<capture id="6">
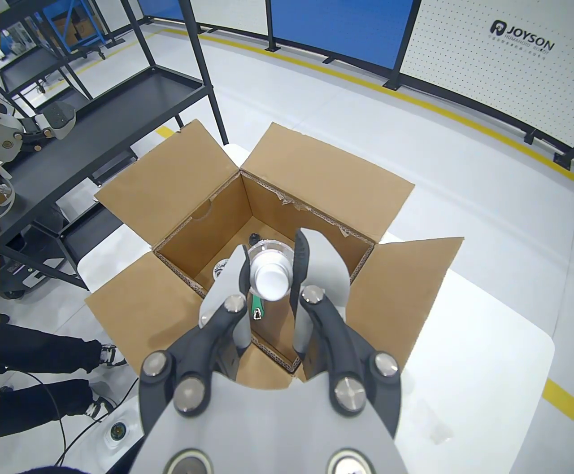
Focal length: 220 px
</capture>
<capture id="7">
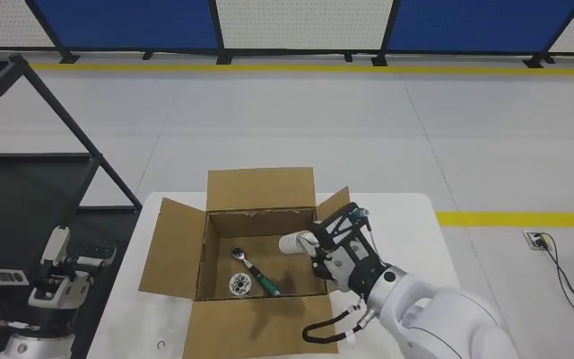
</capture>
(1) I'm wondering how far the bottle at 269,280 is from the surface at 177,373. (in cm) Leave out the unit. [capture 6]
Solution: 5.5
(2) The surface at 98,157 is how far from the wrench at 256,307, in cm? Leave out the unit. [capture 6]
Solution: 60.7
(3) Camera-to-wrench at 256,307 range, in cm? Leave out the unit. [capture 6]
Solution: 44.0
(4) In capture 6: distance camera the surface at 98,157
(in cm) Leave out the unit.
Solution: 57.9
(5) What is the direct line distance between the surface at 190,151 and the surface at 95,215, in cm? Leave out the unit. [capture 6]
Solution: 95.0
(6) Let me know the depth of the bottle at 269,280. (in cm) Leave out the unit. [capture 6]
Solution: 11.0
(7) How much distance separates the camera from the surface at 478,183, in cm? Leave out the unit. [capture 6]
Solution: 136.2
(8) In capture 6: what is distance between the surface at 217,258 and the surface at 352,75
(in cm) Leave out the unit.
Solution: 247.9
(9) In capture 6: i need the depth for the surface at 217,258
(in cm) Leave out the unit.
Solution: 52.4
